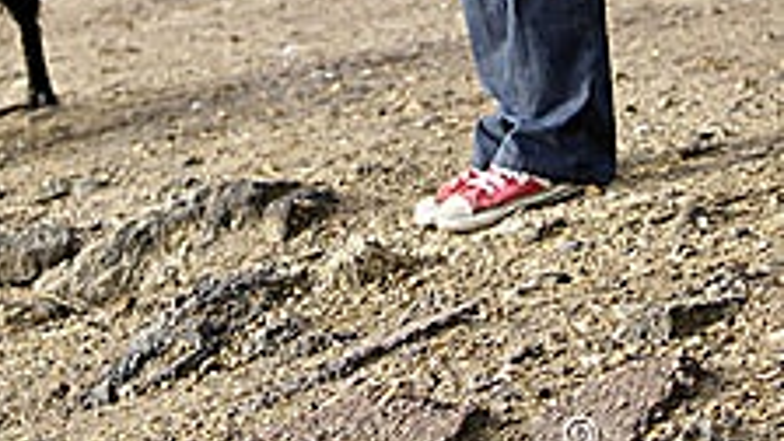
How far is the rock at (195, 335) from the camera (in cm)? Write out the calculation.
Edges: (87, 407), (274, 266)
True span: about 39.0 cm
Apparent span = sqrt((274 - 87)^2 + (407 - 266)^2) = 234 px
Focal length: about 4900 px
Depth = focal length * true span / apparent span = 4900 * 39.0 / 234 = 816.7 cm
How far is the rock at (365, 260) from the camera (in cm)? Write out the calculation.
Edges: (324, 279), (418, 259)
True span: about 16.2 cm
Apparent span = sqrt((418 - 324)^2 + (279 - 259)^2) = 96 px
Depth = focal length * true span / apparent span = 4900 * 16.2 / 96 = 826.9 cm
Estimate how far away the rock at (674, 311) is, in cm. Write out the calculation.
Edges: (614, 340), (747, 289)
True span: about 21.1 cm
Apparent span = sqrt((747 - 614)^2 + (340 - 289)^2) = 142 px
Depth = focal length * true span / apparent span = 4900 * 21.1 / 142 = 728.1 cm
